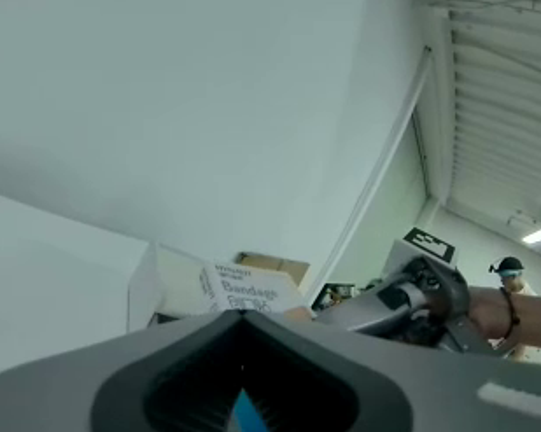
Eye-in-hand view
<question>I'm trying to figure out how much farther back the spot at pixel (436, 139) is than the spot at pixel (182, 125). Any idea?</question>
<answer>2.06 m</answer>
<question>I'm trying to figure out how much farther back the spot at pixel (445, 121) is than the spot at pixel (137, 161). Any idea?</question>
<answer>1.75 m</answer>
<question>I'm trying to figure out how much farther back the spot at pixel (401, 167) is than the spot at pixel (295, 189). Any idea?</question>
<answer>1.49 m</answer>
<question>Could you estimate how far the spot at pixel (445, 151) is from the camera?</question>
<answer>2.87 m</answer>
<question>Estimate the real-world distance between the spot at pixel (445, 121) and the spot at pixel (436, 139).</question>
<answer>0.37 m</answer>
